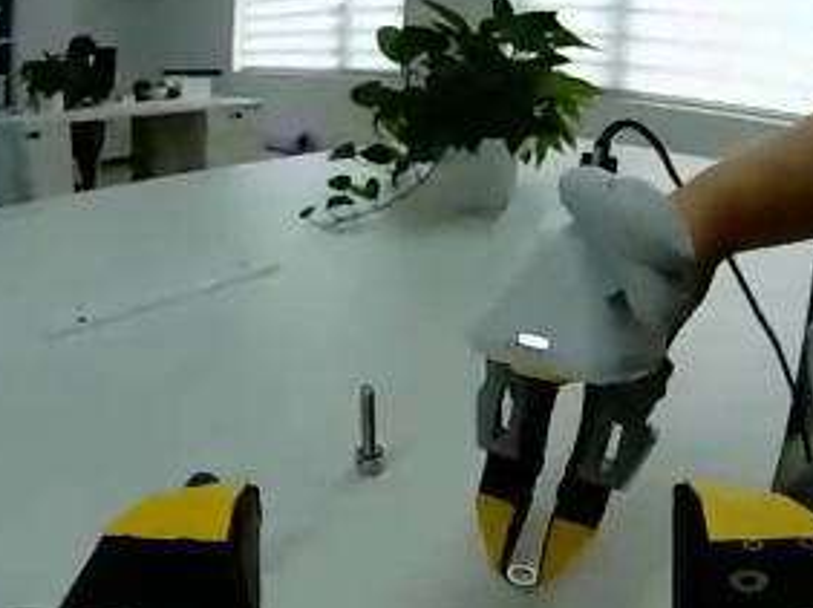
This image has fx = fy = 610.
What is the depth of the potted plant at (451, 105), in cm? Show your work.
Real span ~ 37.2 cm
Opposite edges: (365, 107), (587, 103)
Apparent span = sqrt((587 - 365)**2 + (107 - 103)**2) = 222 px
Distance from the camera = focal length * real span / apparent span = 610 * 37.2 / 222 = 102.2 cm
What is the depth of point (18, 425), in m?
0.344
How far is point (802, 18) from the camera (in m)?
1.961
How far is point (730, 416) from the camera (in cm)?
42.9
